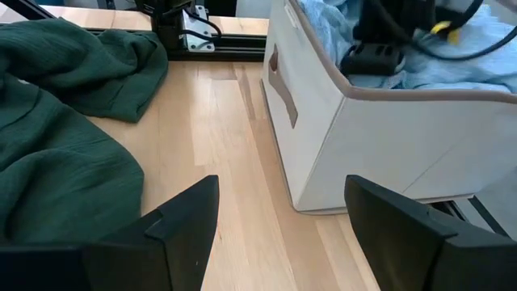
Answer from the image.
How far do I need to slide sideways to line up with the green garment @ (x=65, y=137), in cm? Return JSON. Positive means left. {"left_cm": 24.6}
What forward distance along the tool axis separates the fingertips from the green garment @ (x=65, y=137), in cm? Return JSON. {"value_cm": 20.4}
